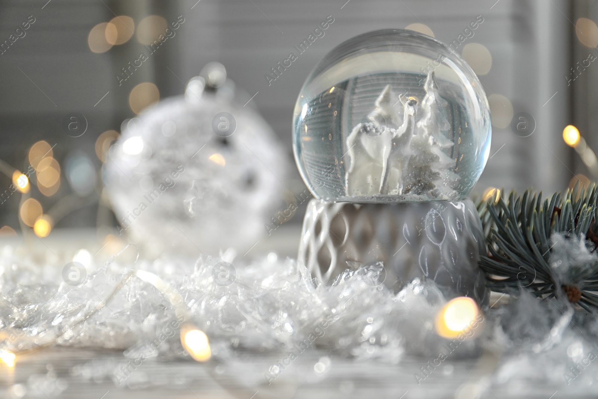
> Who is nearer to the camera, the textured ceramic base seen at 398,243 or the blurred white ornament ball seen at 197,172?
That would be the textured ceramic base.
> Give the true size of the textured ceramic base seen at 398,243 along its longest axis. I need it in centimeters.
It measures roughly 5.6 cm.
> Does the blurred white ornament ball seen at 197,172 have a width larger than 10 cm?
no
